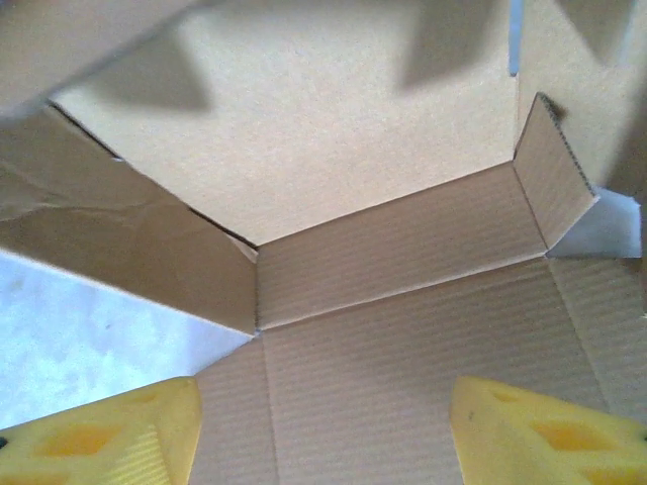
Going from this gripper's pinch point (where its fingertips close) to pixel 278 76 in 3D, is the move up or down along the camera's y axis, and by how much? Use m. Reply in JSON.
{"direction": "up", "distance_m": 0.090}

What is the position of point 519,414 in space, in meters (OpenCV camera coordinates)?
(0.035, 0.030, 0.071)

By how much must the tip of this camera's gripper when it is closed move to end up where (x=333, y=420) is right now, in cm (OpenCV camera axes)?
(0.4, 4.5, 9.0)

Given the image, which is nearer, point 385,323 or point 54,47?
point 54,47

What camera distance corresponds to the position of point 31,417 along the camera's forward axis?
249 millimetres

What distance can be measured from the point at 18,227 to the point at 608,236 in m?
0.211

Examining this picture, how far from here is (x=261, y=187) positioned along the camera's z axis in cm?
18.0

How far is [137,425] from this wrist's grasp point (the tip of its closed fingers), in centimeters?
4.2

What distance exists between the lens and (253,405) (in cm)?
20.0

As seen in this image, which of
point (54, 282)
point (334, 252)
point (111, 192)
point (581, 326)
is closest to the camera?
point (111, 192)

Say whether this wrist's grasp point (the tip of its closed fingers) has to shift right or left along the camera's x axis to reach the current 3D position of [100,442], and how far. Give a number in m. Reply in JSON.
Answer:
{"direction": "left", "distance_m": 0.040}

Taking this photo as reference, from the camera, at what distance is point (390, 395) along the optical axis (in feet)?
0.585

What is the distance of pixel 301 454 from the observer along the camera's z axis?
0.603ft

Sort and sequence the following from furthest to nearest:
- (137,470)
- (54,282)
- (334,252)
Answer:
(54,282), (334,252), (137,470)

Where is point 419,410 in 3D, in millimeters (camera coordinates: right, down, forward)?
(41, 71, 172)

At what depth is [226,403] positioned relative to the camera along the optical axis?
0.205 meters

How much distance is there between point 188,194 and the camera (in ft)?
0.571

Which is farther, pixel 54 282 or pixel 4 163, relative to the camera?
pixel 54 282

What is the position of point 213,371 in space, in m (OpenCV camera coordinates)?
(-0.059, 0.067, 0.214)

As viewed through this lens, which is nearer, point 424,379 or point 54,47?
point 54,47

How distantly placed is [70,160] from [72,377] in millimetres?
183

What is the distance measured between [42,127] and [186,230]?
6.8 cm

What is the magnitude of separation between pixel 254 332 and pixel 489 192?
13.9 centimetres

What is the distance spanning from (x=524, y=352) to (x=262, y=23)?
15.7cm

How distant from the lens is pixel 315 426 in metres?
0.186

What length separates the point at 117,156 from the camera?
14.5cm

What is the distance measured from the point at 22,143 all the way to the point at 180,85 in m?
0.047
